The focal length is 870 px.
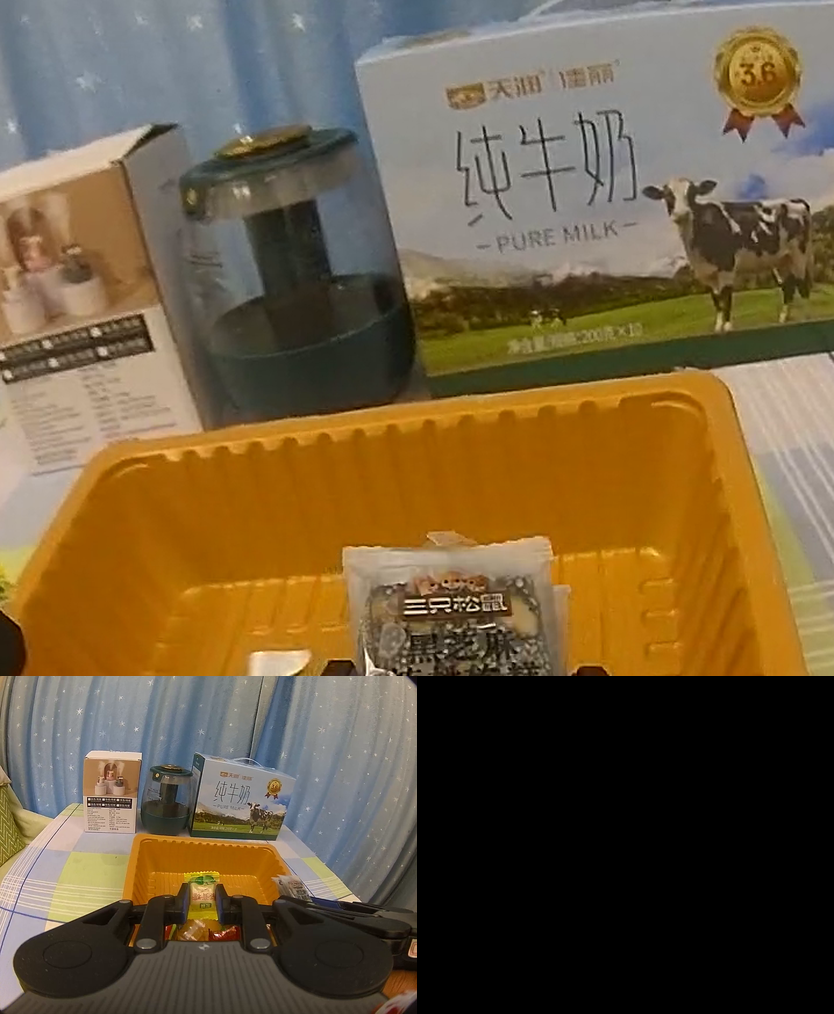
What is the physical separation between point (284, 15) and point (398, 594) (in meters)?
0.692

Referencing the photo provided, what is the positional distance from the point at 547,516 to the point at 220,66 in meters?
0.605

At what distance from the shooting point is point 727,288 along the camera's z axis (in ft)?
1.515

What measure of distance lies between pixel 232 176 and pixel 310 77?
34.0 cm

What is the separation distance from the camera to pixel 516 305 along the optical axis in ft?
1.563

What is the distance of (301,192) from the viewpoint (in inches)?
18.55

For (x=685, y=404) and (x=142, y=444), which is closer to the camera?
(x=685, y=404)

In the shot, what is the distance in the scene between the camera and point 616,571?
33.2 cm

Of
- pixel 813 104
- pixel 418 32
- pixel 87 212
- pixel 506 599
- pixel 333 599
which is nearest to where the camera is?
pixel 506 599

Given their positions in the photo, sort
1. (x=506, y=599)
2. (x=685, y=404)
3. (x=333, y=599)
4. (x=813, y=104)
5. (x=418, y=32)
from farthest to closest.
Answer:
(x=418, y=32)
(x=813, y=104)
(x=333, y=599)
(x=685, y=404)
(x=506, y=599)

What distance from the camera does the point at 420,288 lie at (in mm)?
477

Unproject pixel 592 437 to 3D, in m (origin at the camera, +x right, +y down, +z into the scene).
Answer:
(0.067, 0.038, 0.328)

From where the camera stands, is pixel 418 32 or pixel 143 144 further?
pixel 418 32

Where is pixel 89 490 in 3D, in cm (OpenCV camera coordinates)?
(-14.3, 6.2, 35.4)

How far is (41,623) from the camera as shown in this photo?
0.979 feet

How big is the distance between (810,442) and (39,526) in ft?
1.418

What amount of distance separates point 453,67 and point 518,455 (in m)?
0.209

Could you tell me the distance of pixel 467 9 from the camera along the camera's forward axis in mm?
738

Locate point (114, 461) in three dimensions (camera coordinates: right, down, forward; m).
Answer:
(-0.135, 0.052, 0.368)

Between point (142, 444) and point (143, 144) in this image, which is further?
point (143, 144)

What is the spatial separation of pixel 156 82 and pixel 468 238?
50.9cm

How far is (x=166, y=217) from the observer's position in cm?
51.4

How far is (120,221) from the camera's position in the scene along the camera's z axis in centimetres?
47.9
